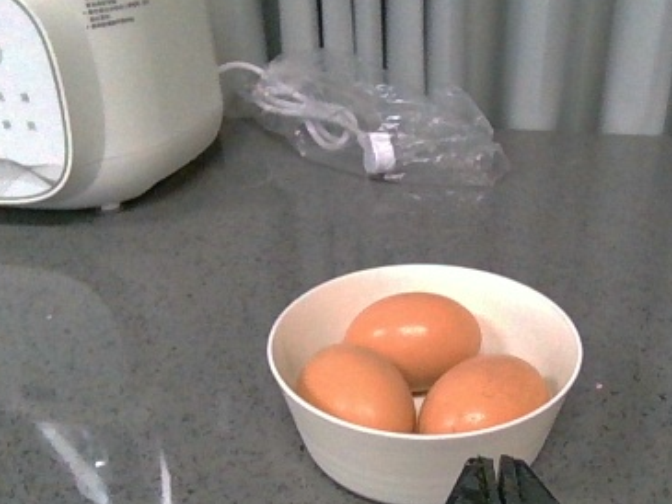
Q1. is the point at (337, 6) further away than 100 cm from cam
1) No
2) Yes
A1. 1

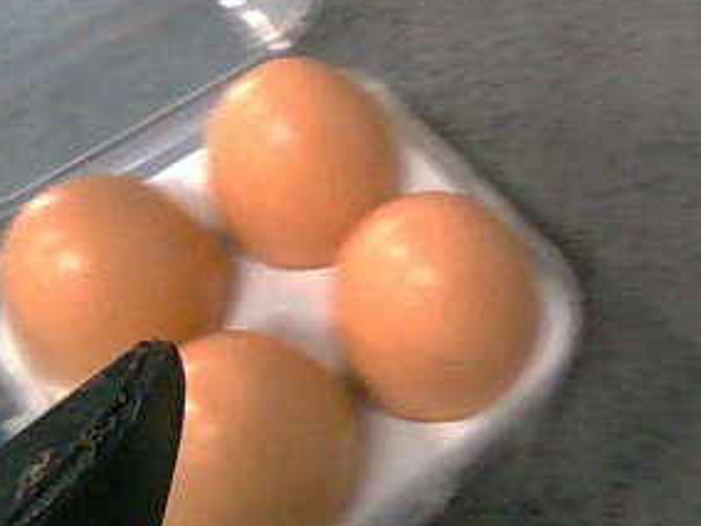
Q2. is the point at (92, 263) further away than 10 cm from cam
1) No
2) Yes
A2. 2

